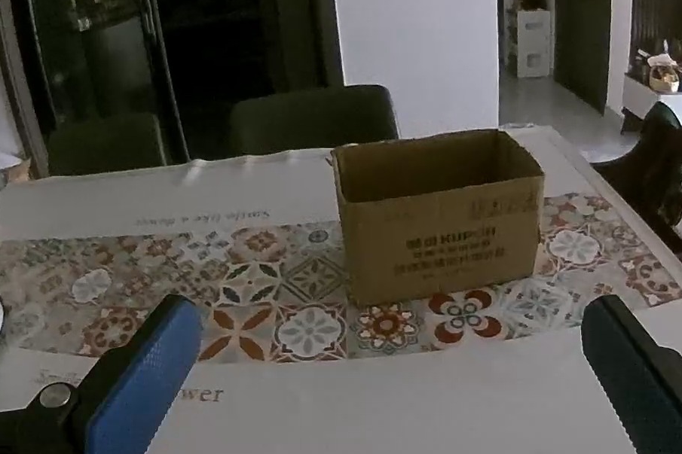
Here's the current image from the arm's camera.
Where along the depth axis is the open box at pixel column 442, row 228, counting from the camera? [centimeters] 49.9 cm
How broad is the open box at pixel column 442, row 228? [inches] 9.0 in
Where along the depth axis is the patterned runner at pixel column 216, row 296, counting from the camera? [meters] 0.570 m
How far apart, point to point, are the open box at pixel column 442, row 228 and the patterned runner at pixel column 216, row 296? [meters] 0.315 m
